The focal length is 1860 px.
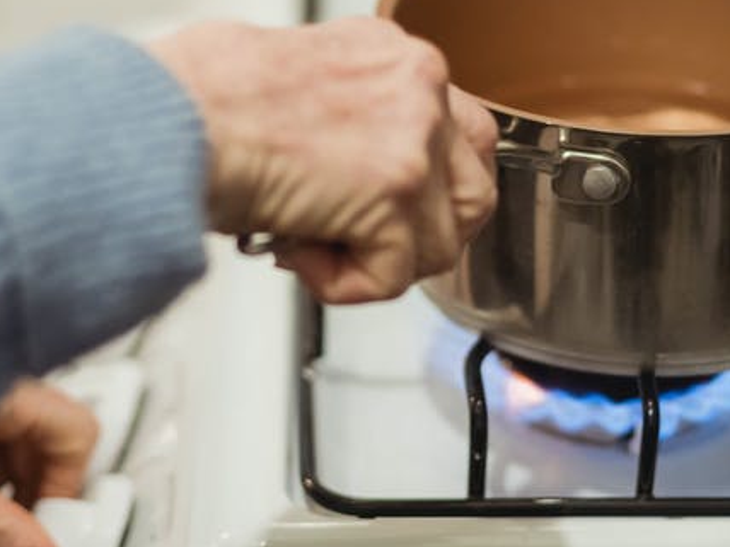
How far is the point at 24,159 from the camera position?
43 centimetres

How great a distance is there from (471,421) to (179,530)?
0.11m

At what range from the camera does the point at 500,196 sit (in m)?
0.60

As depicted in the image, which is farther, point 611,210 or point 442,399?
point 442,399

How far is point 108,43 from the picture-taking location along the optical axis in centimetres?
47

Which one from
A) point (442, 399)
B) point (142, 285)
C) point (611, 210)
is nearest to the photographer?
point (142, 285)

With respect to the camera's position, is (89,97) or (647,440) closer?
(89,97)

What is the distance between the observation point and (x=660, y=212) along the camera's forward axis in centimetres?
58

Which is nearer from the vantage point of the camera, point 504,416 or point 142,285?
point 142,285

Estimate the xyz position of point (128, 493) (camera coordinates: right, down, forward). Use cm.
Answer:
(-9, 8, 68)

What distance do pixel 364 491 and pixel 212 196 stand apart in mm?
187

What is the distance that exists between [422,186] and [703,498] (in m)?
0.18

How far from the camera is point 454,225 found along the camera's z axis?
54cm

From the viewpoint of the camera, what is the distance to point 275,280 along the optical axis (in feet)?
2.44

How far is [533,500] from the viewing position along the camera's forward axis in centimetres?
62

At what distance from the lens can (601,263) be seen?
597 mm

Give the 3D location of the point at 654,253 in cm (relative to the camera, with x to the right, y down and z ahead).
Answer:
(9, -1, 59)

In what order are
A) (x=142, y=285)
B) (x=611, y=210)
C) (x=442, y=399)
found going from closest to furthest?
(x=142, y=285) → (x=611, y=210) → (x=442, y=399)

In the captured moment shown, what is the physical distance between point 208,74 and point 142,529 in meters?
0.23

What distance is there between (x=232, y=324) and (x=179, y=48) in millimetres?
242

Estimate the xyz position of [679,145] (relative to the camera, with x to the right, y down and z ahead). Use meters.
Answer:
(0.10, -0.04, 0.57)

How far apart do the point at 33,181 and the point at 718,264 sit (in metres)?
0.25

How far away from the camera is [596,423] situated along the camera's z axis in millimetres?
663
